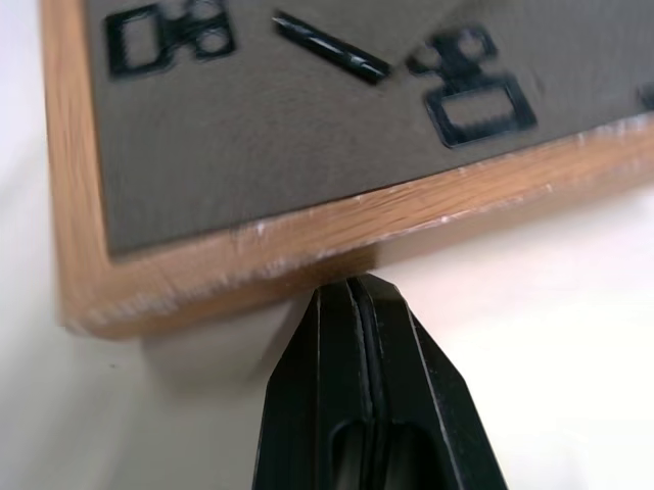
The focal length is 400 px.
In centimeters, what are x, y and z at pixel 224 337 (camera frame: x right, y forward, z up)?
(-2.4, 10.0, -2.3)

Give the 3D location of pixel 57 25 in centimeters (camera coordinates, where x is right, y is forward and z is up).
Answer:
(-6.6, 9.9, 5.5)

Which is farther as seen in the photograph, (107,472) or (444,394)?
(107,472)

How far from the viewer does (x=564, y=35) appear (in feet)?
0.30

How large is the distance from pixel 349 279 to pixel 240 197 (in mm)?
28

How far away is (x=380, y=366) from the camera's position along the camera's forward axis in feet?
0.21

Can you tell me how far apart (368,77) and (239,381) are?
76mm

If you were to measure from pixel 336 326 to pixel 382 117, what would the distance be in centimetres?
4.5

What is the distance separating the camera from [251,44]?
94 mm

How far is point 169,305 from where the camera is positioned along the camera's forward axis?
0.08m

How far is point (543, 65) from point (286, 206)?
0.220 feet

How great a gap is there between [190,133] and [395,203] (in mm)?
46

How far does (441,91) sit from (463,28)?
0.02 metres

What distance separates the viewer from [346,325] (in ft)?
0.23

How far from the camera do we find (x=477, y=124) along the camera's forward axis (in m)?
0.08

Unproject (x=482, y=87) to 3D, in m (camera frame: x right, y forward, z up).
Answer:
(0.034, 0.086, 0.034)

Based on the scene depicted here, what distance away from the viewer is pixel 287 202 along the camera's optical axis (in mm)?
76

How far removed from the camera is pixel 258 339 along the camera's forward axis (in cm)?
10.0

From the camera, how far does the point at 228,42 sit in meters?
0.10

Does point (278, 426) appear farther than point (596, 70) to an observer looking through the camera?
No
